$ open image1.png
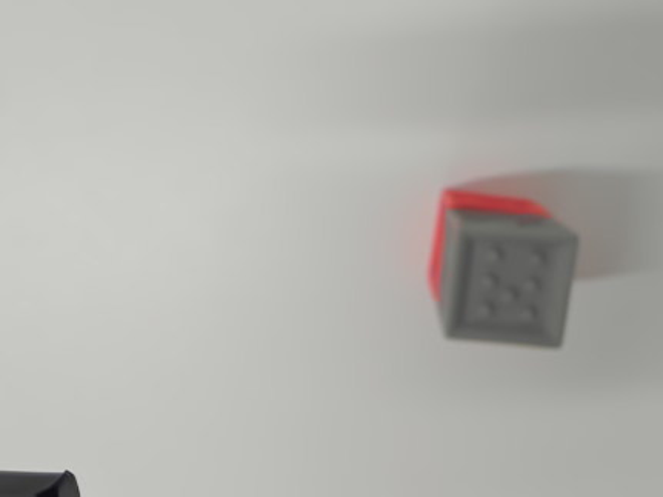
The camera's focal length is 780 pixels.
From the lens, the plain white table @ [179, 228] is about 0.461m away.
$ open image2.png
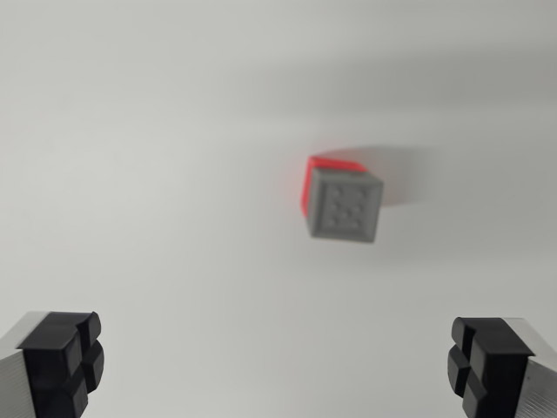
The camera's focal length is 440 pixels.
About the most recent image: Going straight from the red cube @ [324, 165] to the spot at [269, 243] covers 0.115m.
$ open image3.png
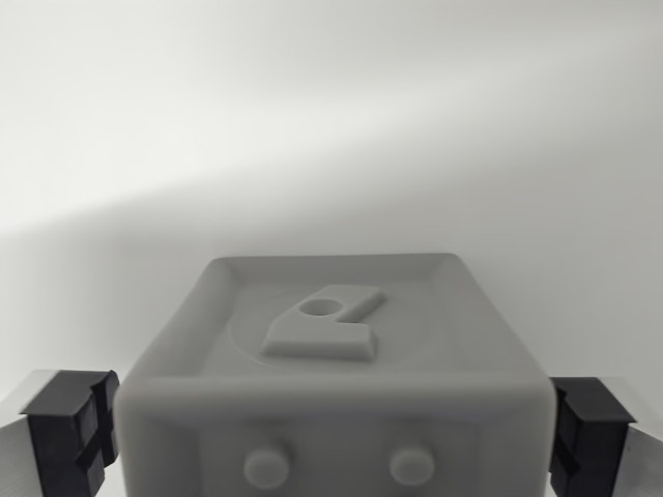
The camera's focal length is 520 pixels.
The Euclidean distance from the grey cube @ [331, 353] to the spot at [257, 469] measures 0.019m.
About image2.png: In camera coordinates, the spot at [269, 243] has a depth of 0.483m.
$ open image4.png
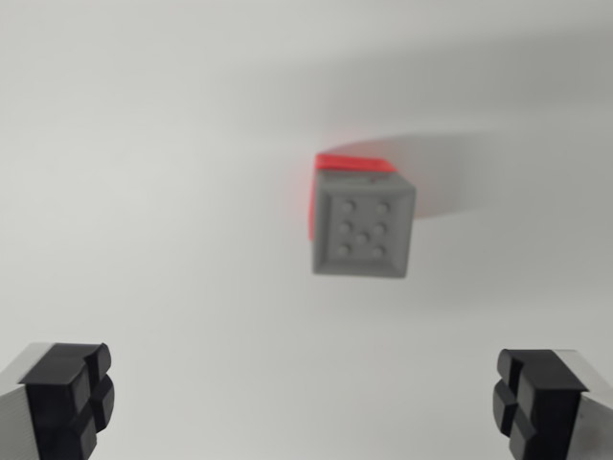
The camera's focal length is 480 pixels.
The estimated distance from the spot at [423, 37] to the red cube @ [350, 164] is 0.106m.
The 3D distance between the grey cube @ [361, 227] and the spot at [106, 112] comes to 0.215m.
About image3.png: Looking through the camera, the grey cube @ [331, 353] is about 0.079m away.
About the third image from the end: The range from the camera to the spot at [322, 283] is 0.495m.
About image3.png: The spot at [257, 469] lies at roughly 0.069m from the camera.
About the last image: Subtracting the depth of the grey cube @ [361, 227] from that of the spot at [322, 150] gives 0.091m.
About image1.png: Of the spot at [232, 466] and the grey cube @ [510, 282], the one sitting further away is the spot at [232, 466].
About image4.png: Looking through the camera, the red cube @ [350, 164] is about 0.340m away.
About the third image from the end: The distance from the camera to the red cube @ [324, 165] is 0.420m.
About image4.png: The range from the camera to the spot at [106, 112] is 0.359m.
